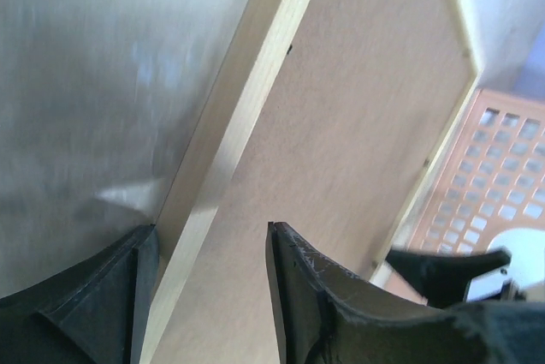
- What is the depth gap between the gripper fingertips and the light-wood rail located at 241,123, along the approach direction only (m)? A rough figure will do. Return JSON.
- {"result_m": 0.03}
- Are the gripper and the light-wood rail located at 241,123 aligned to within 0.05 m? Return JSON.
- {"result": true}
